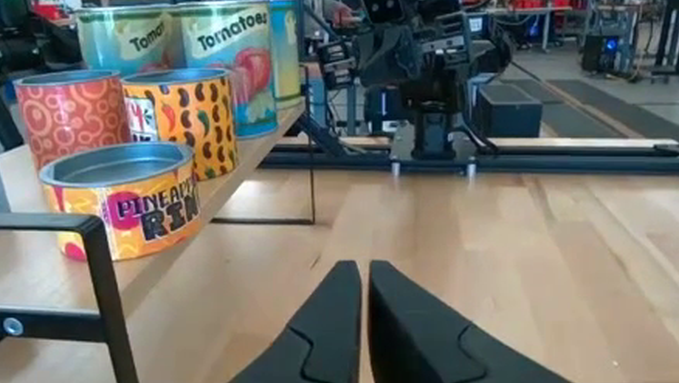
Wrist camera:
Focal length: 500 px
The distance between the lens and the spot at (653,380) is 33.3 cm.
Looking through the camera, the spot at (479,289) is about 44.5 cm away.
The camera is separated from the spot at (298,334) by 6.9 cm.
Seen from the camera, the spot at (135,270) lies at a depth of 20.0 cm.
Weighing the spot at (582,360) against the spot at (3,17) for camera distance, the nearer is the spot at (582,360).
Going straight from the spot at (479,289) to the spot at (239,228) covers 28.2 cm.
